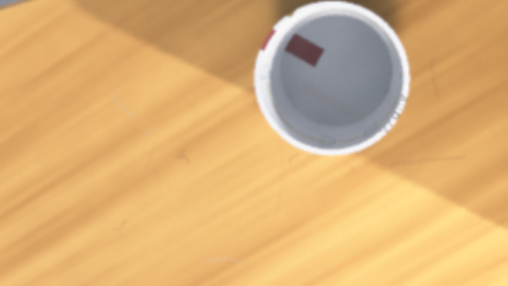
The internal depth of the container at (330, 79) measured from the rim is 0.034 m.
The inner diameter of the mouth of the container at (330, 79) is 0.034 m.
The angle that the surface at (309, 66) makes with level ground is 0°.
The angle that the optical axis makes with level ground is 78°.
